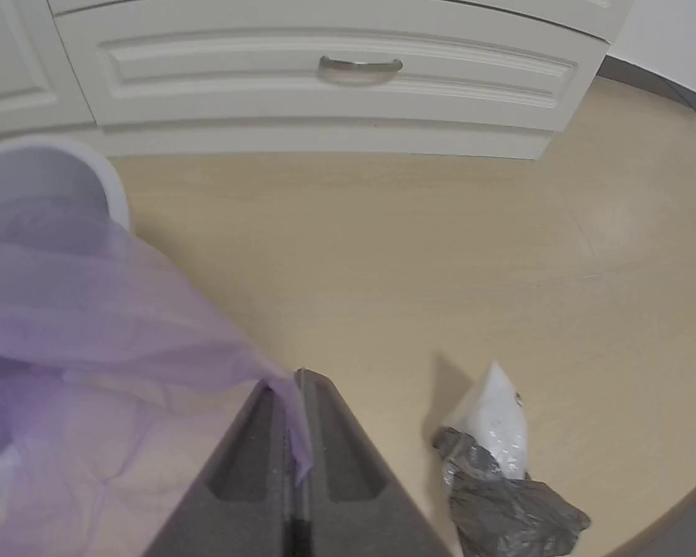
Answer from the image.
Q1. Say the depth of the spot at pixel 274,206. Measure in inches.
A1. 17.2 in.

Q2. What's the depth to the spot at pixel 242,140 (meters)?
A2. 0.451 m.

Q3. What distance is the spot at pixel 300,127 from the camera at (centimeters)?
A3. 44.7 cm.

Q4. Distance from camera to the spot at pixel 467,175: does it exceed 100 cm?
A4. No.

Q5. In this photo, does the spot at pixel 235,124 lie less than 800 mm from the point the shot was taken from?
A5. Yes.

